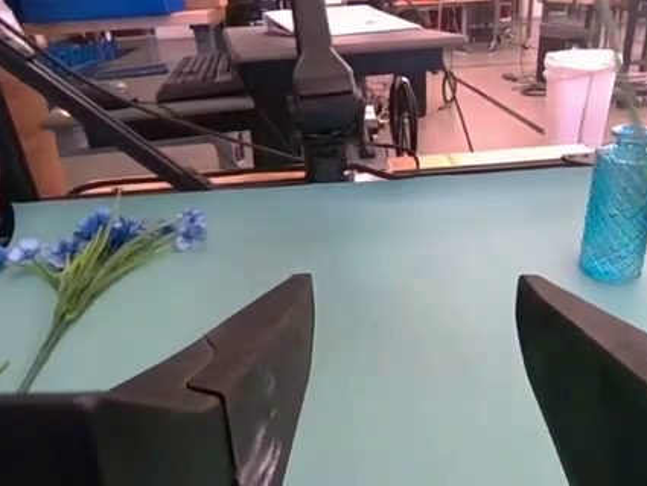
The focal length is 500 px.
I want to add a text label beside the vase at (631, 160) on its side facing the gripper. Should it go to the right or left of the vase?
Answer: left
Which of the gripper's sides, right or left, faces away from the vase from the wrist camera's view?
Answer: left
